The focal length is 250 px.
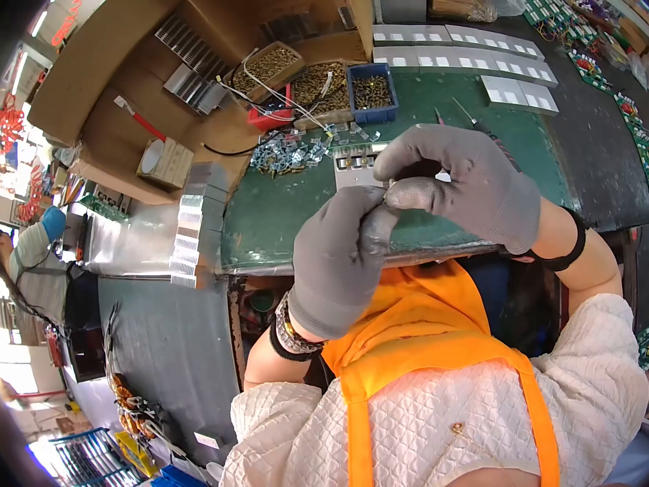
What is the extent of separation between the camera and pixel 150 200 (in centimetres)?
60.6

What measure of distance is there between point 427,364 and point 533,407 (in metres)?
0.122

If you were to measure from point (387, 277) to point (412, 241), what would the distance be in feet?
0.690

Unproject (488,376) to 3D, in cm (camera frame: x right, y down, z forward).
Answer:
(15.7, 13.5, 18.0)

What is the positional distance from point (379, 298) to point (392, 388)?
0.363m

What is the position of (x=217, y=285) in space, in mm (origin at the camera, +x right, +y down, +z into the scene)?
(-243, 96, 522)

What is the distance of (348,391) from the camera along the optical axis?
0.746 feet

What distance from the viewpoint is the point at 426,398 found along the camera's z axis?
0.182 metres

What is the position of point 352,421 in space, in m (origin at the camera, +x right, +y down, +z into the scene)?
(0.022, 0.166, 0.188)

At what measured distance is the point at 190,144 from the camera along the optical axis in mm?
591

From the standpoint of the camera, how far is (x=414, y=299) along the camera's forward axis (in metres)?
0.531

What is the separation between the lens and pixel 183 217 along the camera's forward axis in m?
0.482

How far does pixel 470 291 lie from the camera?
489mm

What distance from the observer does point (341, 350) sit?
52.0cm

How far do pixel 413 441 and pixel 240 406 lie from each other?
0.212 m

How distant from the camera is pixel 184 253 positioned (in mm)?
468

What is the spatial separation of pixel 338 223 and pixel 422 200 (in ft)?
0.196

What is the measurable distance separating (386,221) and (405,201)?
2.2 cm
